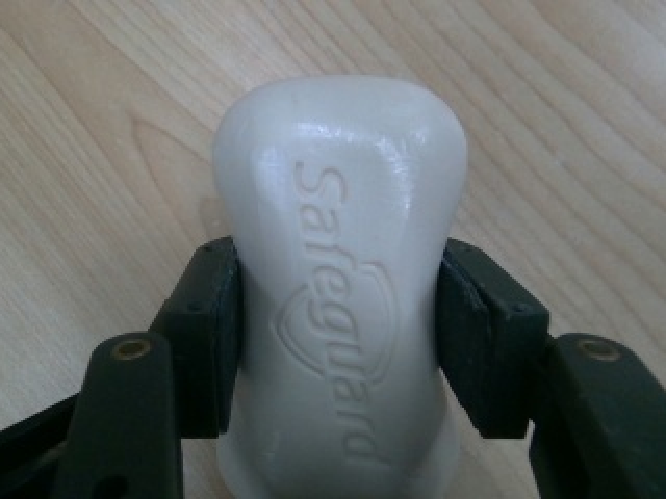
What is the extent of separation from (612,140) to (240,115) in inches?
4.36

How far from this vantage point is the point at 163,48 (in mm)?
132

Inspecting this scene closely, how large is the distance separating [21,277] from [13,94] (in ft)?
0.182

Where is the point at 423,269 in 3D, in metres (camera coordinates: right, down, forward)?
(0.017, 0.004, 0.085)

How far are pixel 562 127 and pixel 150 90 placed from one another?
120mm

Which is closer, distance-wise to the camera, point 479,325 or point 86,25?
point 479,325

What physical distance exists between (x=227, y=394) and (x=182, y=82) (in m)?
0.096

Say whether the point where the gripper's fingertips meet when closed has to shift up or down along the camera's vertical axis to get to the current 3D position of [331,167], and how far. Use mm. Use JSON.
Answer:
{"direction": "up", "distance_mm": 23}

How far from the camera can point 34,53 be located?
0.424 ft

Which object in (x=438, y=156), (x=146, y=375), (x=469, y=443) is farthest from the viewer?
(x=469, y=443)

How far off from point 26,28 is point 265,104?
0.105m

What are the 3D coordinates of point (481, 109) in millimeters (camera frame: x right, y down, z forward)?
(43, -41, 135)

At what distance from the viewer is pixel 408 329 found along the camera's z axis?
8.3 centimetres

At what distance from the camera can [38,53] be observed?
0.129 metres

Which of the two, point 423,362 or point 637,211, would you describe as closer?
point 423,362

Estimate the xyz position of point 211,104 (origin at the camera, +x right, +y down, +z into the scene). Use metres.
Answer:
(-0.036, -0.042, 0.130)

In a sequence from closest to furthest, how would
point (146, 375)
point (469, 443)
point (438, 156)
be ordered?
point (146, 375)
point (438, 156)
point (469, 443)

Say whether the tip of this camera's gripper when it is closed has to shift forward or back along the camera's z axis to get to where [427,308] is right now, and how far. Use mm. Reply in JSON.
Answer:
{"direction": "back", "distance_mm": 26}

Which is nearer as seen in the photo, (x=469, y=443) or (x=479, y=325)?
(x=479, y=325)

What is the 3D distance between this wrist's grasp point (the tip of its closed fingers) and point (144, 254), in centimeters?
5.4

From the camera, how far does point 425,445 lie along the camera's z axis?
82 millimetres

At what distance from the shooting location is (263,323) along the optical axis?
0.083 metres

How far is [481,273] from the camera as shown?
3.31 inches

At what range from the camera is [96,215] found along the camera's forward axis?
0.403 ft

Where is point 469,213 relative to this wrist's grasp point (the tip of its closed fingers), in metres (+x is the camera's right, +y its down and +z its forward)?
(0.038, -0.019, 0.017)

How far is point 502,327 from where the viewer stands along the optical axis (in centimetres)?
7.2

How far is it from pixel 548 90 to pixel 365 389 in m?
0.108
